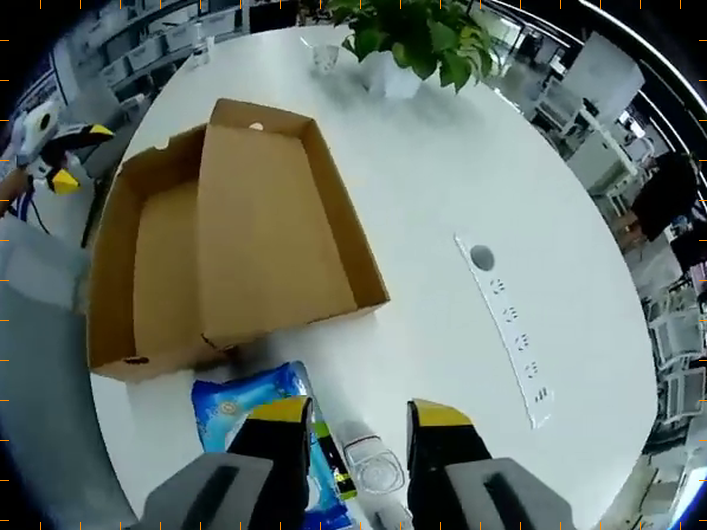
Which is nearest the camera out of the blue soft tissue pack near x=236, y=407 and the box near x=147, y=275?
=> Between the blue soft tissue pack near x=236, y=407 and the box near x=147, y=275, the one more in the foreground is the blue soft tissue pack.
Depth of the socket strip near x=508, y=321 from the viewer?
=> Along the camera's viewing axis, the socket strip near x=508, y=321 is 11.0 inches out.
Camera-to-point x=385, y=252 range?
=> In this image, the depth of point x=385, y=252 is roughly 11.8 inches.
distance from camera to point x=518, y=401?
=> Point x=518, y=401 lies at roughly 9.1 inches from the camera.
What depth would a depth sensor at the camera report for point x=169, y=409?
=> From the viewpoint of this photo, point x=169, y=409 is 7.4 inches away.
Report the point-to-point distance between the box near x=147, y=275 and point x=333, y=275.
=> The actual distance between the box near x=147, y=275 and point x=333, y=275 is close to 9.9 inches.
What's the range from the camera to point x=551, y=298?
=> The z-distance from the camera to point x=551, y=298 is 12.0 inches.
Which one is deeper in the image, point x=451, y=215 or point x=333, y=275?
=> Given point x=333, y=275 and point x=451, y=215, the farther one from the lens is point x=451, y=215.
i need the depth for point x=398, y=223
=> Judging by eye, point x=398, y=223 is 12.7 inches from the camera.
